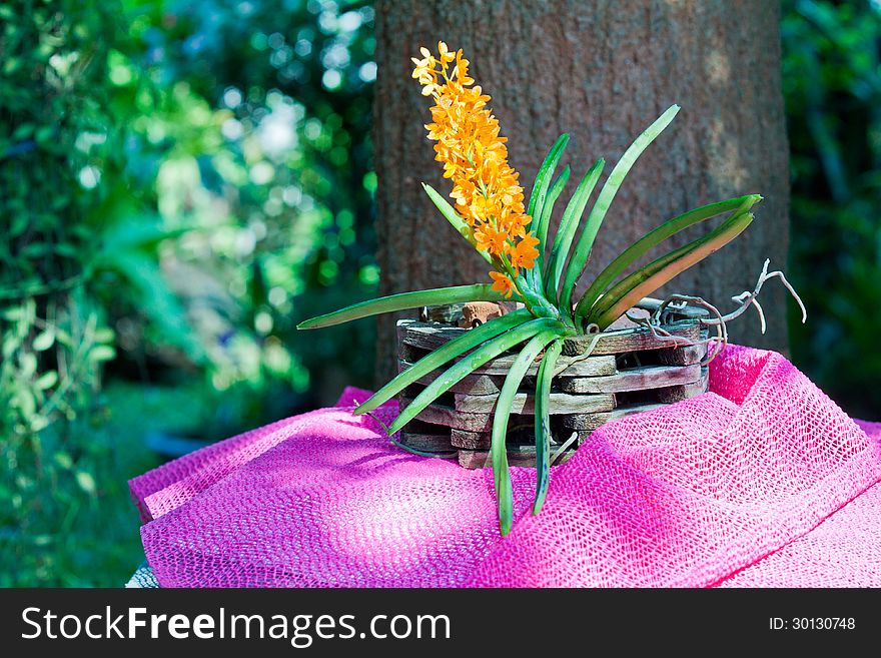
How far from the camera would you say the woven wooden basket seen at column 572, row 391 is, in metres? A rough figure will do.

0.90m

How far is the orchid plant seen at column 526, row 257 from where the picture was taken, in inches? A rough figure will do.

35in

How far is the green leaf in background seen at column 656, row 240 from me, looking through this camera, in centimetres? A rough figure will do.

92cm

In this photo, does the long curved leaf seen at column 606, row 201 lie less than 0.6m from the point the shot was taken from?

no

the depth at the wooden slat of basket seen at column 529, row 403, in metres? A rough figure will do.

0.90m

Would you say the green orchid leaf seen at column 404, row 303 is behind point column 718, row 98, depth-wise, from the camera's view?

no

